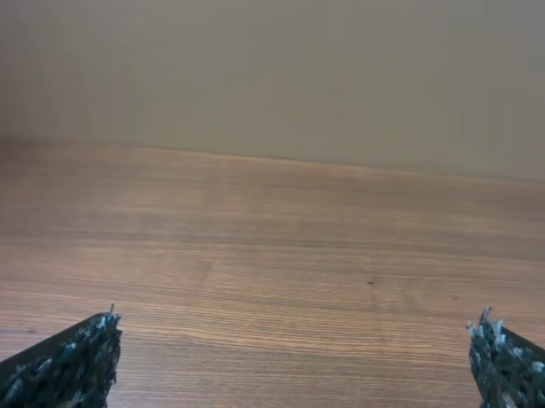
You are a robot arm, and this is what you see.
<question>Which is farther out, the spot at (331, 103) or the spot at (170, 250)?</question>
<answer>The spot at (331, 103).</answer>
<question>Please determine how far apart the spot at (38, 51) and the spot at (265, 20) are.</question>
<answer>346 mm.</answer>
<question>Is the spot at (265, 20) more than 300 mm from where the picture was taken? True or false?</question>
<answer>True.</answer>
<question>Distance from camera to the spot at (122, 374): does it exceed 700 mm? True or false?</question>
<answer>False.</answer>
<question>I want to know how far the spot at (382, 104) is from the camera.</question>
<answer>572 mm.</answer>
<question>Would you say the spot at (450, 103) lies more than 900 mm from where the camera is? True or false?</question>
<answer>False.</answer>
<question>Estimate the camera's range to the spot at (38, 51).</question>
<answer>582 mm.</answer>
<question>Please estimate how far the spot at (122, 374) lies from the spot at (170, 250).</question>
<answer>147 mm.</answer>
